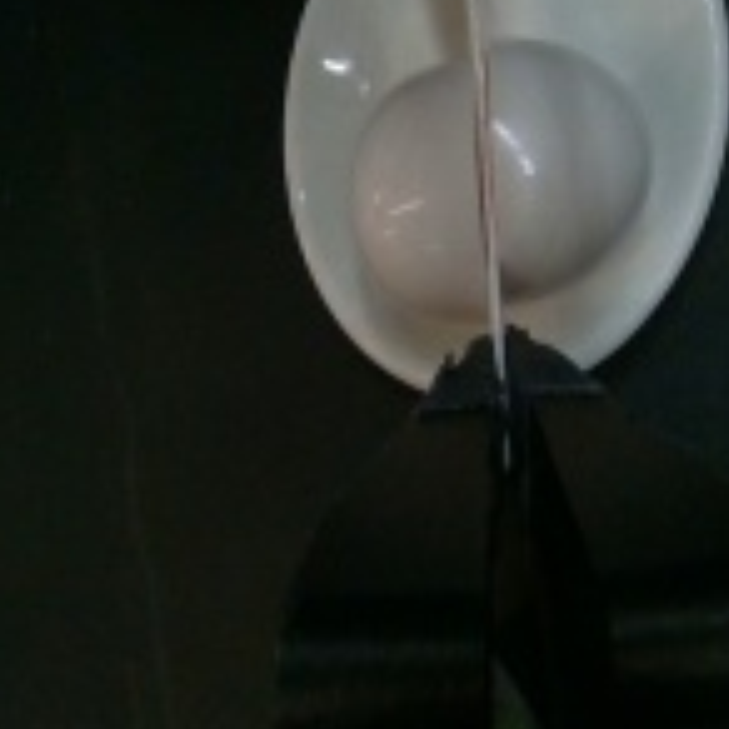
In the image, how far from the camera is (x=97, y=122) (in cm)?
19.4

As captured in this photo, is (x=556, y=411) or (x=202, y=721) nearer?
(x=556, y=411)

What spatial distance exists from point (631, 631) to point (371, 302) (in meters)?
0.08

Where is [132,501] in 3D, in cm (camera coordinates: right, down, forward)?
(-4.9, 2.2, 17.8)

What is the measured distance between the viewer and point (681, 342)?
0.440 ft

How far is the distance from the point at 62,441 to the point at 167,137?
0.06 m

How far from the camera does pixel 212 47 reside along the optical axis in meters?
0.18

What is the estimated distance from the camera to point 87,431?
18.5 cm

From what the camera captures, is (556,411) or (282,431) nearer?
(556,411)

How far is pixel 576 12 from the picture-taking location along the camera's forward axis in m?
0.14

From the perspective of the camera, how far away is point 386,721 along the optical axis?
0.239ft

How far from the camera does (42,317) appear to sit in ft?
0.64

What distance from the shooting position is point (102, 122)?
0.634 ft

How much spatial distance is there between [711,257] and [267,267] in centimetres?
9.0

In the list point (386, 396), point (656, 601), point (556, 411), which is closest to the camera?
point (656, 601)

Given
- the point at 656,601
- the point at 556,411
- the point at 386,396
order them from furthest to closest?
the point at 386,396 > the point at 556,411 > the point at 656,601

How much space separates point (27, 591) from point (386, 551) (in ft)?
0.43

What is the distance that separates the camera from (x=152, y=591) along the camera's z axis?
17.4 centimetres

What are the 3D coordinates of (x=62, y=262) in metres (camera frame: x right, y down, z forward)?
(-0.070, -0.018, 0.193)

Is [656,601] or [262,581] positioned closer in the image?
[656,601]

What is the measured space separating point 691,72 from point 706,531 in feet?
0.24

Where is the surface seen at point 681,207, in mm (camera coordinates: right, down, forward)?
(55, -20, 129)
